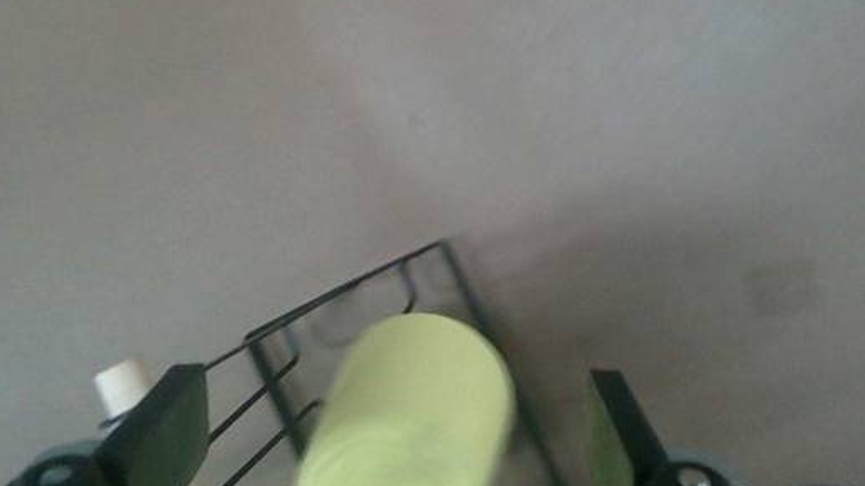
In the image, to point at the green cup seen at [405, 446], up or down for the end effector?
Down
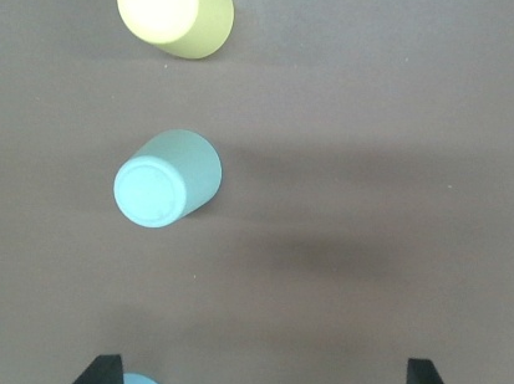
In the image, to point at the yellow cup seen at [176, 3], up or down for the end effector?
Up
